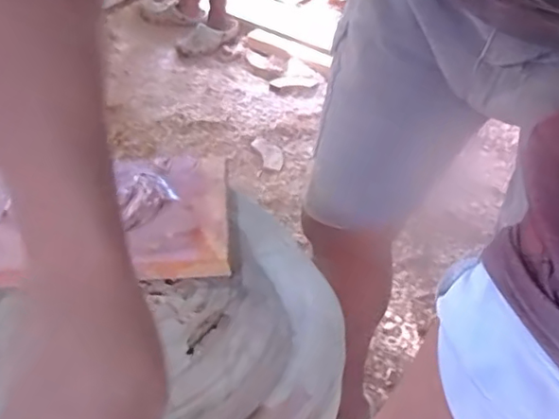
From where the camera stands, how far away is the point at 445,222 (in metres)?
1.41

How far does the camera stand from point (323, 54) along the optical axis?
200.0 centimetres

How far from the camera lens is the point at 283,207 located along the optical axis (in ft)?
4.73

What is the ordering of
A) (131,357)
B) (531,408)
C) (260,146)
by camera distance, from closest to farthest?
1. (531,408)
2. (131,357)
3. (260,146)

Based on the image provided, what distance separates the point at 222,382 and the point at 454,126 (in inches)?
13.55

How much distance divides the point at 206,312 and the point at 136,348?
192 millimetres

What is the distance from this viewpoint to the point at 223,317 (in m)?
0.48

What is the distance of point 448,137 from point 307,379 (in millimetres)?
300

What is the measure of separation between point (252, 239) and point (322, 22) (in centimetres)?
208.8

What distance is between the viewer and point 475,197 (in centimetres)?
146.4

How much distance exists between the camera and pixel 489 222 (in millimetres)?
1428

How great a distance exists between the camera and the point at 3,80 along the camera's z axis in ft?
0.86

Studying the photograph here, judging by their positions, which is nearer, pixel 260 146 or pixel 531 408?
pixel 531 408

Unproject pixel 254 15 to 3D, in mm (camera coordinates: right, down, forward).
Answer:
(-109, -887, 2544)

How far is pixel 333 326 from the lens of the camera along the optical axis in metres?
0.46

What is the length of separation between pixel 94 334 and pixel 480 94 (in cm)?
34.8

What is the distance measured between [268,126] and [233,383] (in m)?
1.32

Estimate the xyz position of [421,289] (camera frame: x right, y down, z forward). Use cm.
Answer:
(31.1, 17.3, 124.6)

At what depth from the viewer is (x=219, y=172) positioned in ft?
1.91

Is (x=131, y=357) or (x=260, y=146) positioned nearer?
(x=131, y=357)

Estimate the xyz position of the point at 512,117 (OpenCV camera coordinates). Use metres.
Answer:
(0.183, -0.073, 0.441)

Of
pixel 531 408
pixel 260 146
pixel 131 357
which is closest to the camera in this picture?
pixel 531 408
